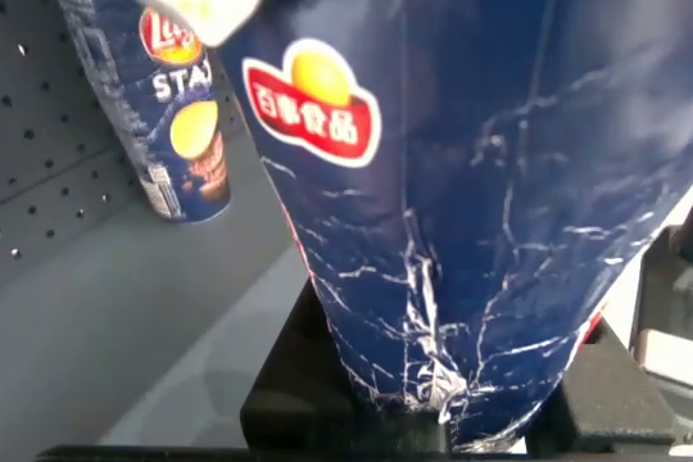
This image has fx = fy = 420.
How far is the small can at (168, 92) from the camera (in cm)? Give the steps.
Actual span ≈ 7.7 cm
Edge pixels: (109, 121), (212, 72)
Span in pixels = √((212 - 109)² + (121 - 72)²) = 114 px
Depth = focal length × actual span / span in pixels = 420 × 7.7 / 114 = 28.4 cm
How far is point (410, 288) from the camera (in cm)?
5.2
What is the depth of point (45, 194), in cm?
30.5
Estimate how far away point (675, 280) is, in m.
0.499
